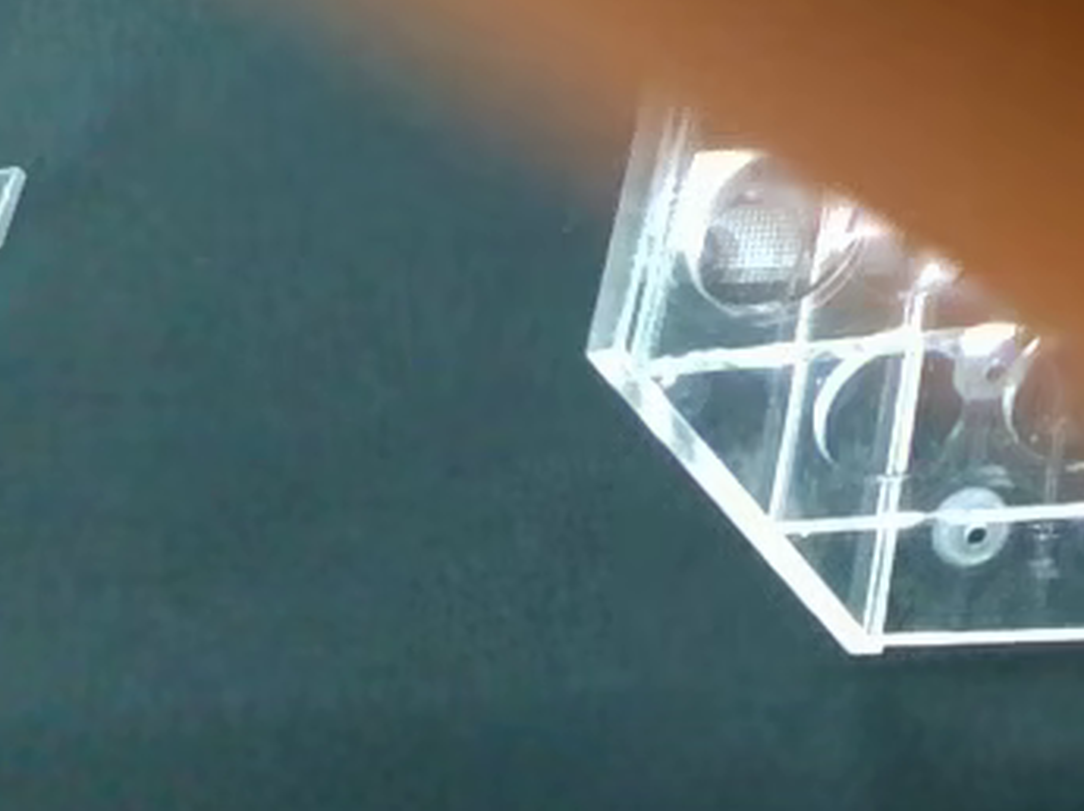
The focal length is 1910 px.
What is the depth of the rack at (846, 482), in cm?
26.7
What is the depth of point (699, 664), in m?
0.27
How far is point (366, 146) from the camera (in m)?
0.35
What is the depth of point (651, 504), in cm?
28.6
